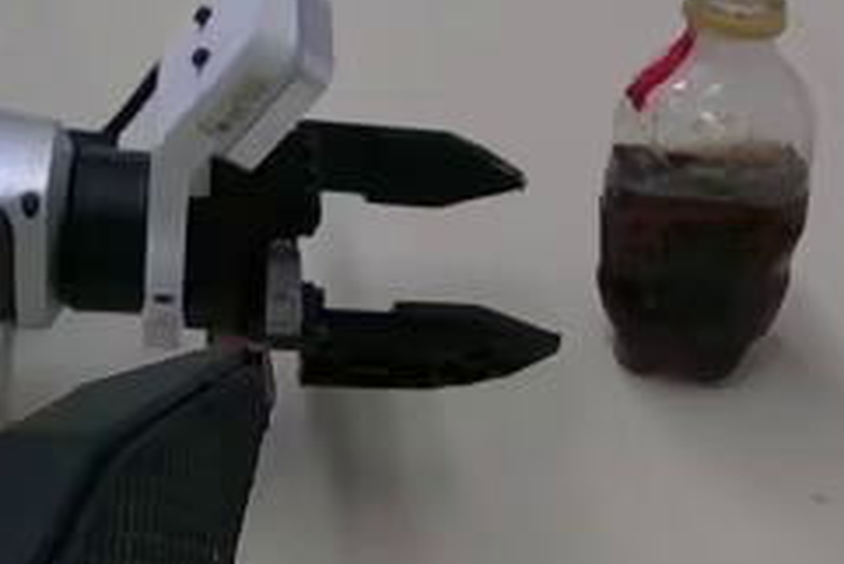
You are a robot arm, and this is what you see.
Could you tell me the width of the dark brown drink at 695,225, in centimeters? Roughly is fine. Best guess: 6 centimeters.
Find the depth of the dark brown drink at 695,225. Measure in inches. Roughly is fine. The camera is 17 inches from the dark brown drink at 695,225.
